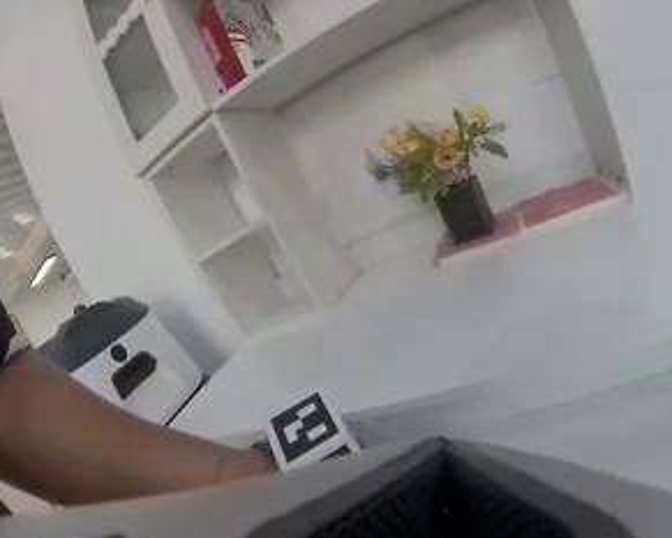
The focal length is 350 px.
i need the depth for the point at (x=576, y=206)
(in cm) 55.0cm
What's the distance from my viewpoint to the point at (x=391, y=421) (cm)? 46.4cm
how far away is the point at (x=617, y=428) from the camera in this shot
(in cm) 28.1cm
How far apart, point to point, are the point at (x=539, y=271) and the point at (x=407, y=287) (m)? 0.289m
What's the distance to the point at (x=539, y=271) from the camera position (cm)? 46.5cm
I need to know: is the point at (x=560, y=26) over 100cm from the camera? no
